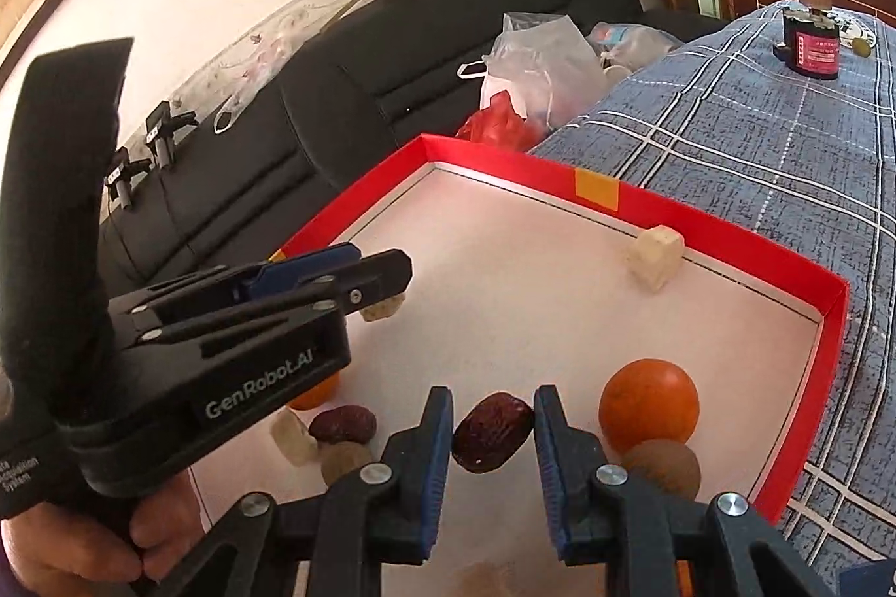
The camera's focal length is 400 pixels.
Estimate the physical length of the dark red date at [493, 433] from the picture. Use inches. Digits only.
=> 1.1
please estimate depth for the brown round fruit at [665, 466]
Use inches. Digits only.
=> 3.6
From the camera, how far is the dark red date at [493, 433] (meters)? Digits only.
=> 0.114
